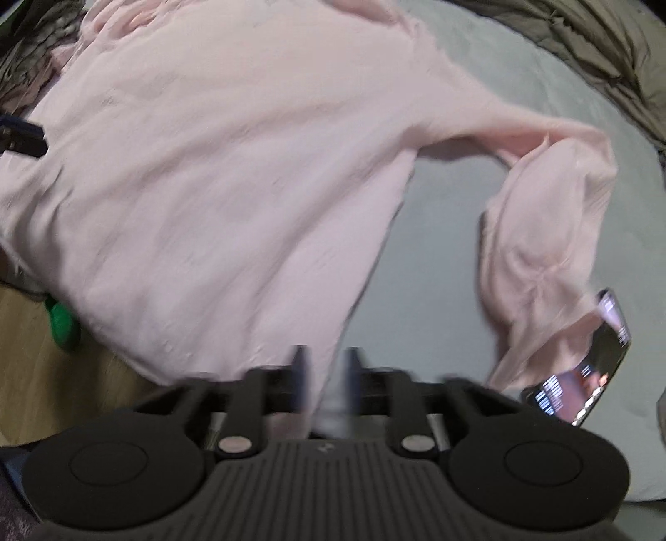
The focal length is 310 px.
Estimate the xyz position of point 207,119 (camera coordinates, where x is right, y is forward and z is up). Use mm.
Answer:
(-97, 214, 130)

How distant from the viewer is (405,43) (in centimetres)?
26.4

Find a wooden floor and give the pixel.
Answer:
[36,375]

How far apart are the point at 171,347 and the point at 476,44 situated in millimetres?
535

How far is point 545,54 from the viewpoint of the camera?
0.36m

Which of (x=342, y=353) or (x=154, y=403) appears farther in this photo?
(x=342, y=353)

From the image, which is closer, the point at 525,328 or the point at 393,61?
the point at 525,328

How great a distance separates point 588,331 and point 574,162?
0.15 metres

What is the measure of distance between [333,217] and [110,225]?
0.17 meters

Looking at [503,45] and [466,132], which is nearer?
[466,132]

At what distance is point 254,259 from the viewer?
192 mm

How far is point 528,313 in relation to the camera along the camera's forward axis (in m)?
0.16

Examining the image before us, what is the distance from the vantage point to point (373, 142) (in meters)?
0.21

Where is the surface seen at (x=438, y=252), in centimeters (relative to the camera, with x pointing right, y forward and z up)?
(8.0, 21.6, 2.1)

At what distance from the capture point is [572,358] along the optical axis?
0.543ft

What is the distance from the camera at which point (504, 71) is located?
31.4 cm

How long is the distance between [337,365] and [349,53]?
287 mm

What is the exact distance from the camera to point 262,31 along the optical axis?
0.860ft

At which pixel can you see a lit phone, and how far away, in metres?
[591, 370], 0.192 metres
